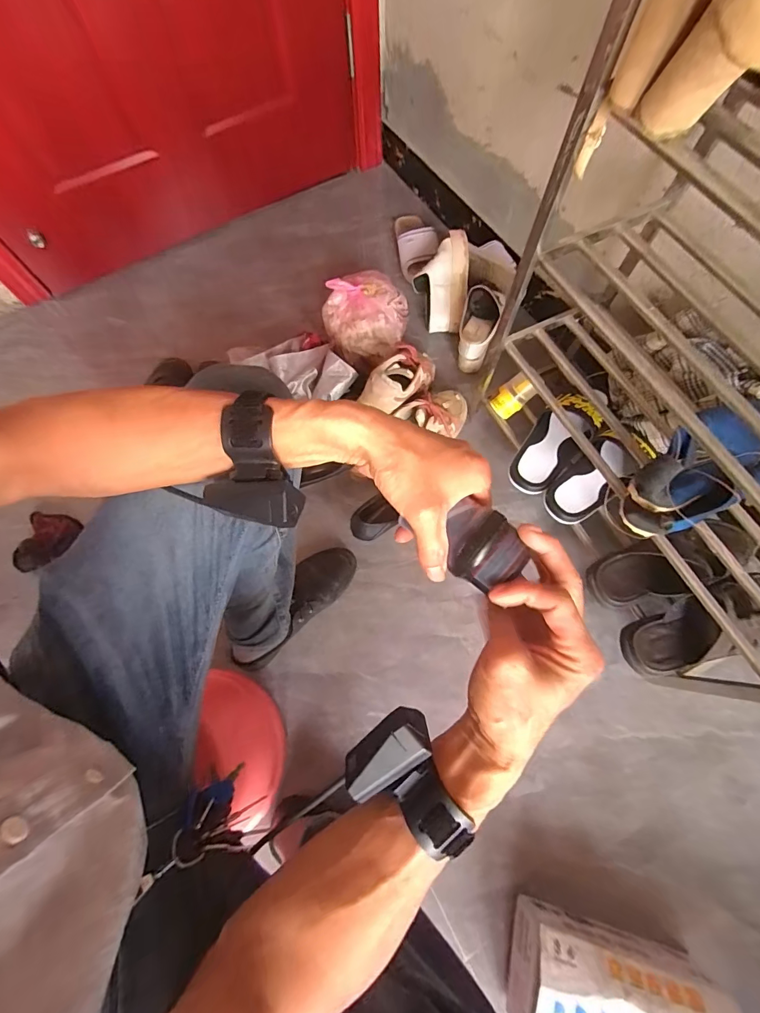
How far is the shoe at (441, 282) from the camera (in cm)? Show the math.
Edges: (450, 230), (450, 334)
True span across the line of sight ≈ 23.7 cm
Span in pixels = 334 − 230 = 104 px
Focal length ≈ 400 px
Depth = focal length × true span ÷ span in pixels = 400 × 23.7 ÷ 104 = 91.2 cm
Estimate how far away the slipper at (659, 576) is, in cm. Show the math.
Edges: (587, 588), (753, 541)
True span across the line of sight ≈ 28.3 cm
Span in pixels = √((753 − 587)² + (588 − 541)²) = 173 px
Depth = focal length × true span ÷ span in pixels = 400 × 28.3 ÷ 173 = 65.4 cm
